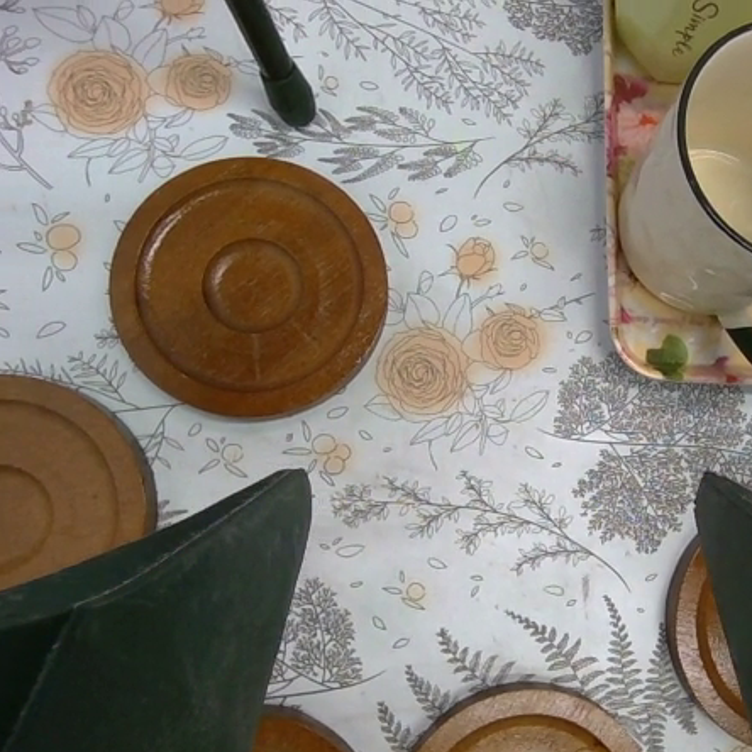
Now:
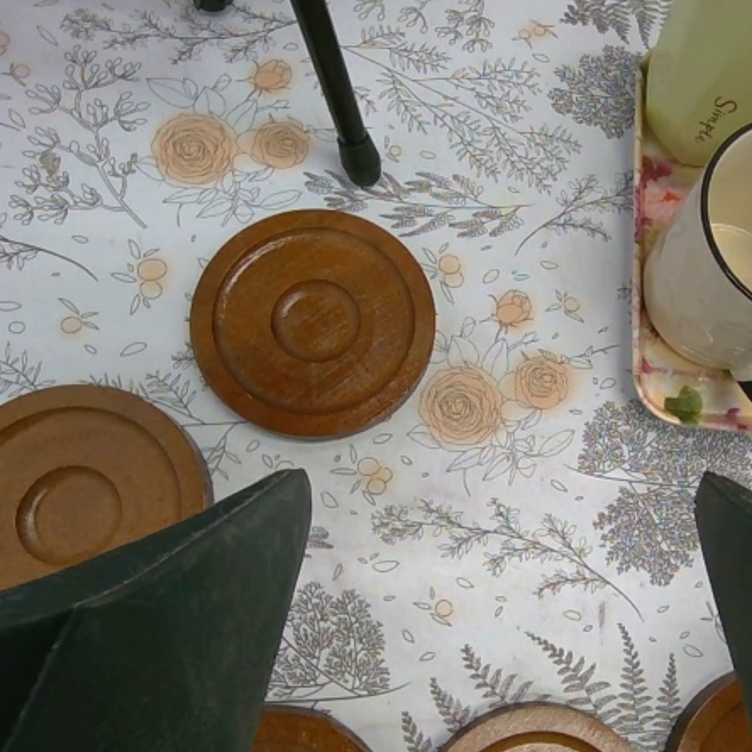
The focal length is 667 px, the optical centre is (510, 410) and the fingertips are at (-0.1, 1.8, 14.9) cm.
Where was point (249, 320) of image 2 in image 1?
[177, 290]
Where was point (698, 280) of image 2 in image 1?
[678, 219]
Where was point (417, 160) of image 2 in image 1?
[357, 92]
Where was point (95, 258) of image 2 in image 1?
out of view
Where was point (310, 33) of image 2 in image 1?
out of view
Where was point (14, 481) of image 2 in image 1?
out of view
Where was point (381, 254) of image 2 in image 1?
[322, 206]
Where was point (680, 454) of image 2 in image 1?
[664, 410]
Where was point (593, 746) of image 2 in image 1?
[580, 725]
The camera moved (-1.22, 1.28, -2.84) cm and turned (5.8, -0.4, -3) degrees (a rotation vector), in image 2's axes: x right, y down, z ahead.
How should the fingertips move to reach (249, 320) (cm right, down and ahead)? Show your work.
Match in image 1: (177, 290)
Lens distortion: small
Corrected for the turn = (177, 290) rotated by (-5.8, 0.4, 3) degrees = (192, 342)
Disparity in x = 192 - 249 = -57 px
Pixels from centre = 192 - 510 = -318 px
Depth = (focal length * move right - pixels from centre * move ahead) / disparity = (667 * (-1.22) - (-318) * (-2.84)) / (-57) = (-813.74 - 903.12) / (-57) = -1716.86 / (-57) = 30.1 cm
Right of the camera = (x - centre x) * depth / focal length = (249 - 510) * 30.1 / 667 = -11.8 cm
Down from the camera = (y - centre y) * depth / focal length = (320 - 410) * 30.1 / 667 = -4.1 cm
From the fingertips = (right, down, depth) - fingertips = (-11.8, -4.1, 30.1) - (-0.1, 1.8, 14.9) = (-11.7, -5.9, 15.2) cm
Between the fingers? no
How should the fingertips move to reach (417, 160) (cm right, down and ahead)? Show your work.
Match in image 1: (357, 92)
Lens distortion: small
Corrected for the turn = (357, 92) rotated by (-5.8, 0.4, 3) degrees = (383, 165)
Disparity in x = 383 - 417 = -34 px
Pixels from centre = 383 - 510 = -127 px
Depth = (focal length * move right - pixels from centre * move ahead) / disparity = (667 * (-1.22) - (-127) * (-2.84)) / (-34) = (-813.74 - 360.68) / (-34) = -1174.42 / (-34) = 34.5 cm
Right of the camera = (x - centre x) * depth / focal length = (417 - 510) * 34.5 / 667 = -4.8 cm
Down from the camera = (y - centre y) * depth / focal length = (160 - 410) * 34.5 / 667 = -12.9 cm
From the fingertips = (right, down, depth) - fingertips = (-4.8, -12.9, 34.5) - (-0.1, 1.8, 14.9) = (-4.7, -14.7, 19.6) cm
Between the fingers? no
